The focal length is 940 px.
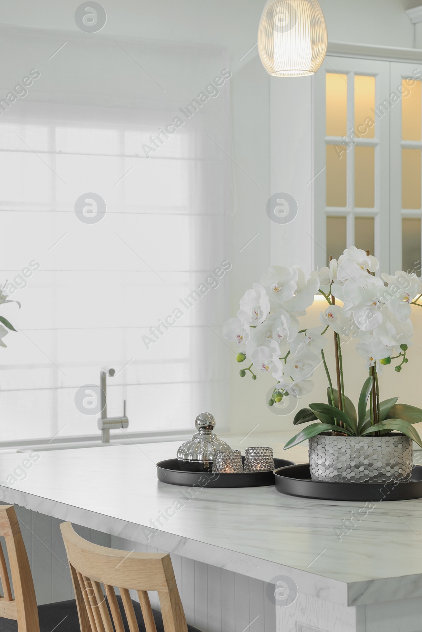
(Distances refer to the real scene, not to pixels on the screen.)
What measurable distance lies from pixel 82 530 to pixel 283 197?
1.87 m

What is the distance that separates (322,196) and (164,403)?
106 centimetres

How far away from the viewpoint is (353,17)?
13.9 ft

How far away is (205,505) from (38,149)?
2186mm

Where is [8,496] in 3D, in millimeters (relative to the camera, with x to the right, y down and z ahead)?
(-440, 393, 2029)

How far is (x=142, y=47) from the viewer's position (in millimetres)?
3789

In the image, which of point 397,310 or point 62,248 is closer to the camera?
point 397,310

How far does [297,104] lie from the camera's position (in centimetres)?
387

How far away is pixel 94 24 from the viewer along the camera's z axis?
3.73m

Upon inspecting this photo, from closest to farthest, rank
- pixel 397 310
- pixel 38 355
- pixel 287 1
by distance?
pixel 397 310 → pixel 287 1 → pixel 38 355

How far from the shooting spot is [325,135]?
3.79 meters

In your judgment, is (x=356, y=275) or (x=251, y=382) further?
(x=251, y=382)

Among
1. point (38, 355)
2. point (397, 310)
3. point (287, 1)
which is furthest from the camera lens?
point (38, 355)

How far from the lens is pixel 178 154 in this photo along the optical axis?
12.7 feet

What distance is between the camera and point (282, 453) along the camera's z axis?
8.64ft

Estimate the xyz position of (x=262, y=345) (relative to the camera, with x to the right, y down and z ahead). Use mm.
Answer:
(103, 59, 1874)

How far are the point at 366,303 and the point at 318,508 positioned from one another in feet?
1.31

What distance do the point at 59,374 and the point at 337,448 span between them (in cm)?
199

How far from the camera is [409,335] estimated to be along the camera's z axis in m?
1.79

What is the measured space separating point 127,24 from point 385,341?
8.08ft

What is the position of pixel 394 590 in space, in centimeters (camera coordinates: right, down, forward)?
(24, 36, 123)

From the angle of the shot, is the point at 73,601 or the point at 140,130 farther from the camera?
the point at 140,130

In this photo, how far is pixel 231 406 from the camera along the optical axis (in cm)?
398
